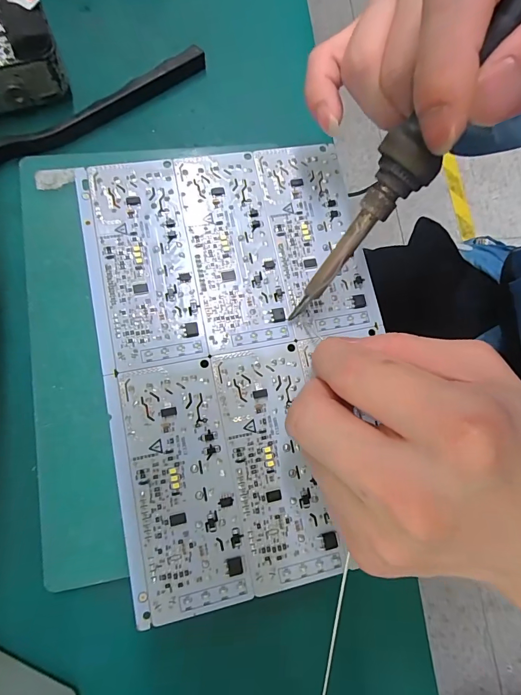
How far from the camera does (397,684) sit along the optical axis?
18.4cm

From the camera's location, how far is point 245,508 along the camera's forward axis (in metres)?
0.159

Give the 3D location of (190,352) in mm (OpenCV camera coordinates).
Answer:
(-33, 2, 172)

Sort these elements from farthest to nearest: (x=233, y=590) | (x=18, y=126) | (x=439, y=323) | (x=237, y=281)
1. (x=439, y=323)
2. (x=18, y=126)
3. (x=237, y=281)
4. (x=233, y=590)

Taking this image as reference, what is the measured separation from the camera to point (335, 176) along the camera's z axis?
0.658ft

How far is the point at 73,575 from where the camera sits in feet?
0.528

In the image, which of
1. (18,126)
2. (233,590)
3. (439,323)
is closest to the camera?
(233,590)

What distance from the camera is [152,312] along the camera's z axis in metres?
0.174

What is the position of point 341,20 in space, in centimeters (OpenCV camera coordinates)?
(27.3, -109.4, 126.1)

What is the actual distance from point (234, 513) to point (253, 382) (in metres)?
0.058

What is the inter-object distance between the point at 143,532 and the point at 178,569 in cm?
2.1

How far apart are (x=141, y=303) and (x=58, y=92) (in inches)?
5.60

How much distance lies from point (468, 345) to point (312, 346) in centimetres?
6.6

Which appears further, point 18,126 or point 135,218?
point 18,126

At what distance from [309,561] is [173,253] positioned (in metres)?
0.155

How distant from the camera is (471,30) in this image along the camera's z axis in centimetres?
10.8

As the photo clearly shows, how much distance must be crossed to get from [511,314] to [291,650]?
0.319 meters

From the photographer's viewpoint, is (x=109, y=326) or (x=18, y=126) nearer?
(x=109, y=326)

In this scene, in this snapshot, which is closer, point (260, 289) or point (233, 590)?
point (233, 590)

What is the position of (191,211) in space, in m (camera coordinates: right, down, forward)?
(-0.035, -0.068, 0.187)

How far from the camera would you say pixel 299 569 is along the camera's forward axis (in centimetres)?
15.5

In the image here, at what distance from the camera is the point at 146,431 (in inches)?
6.35

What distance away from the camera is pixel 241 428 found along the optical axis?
0.167m
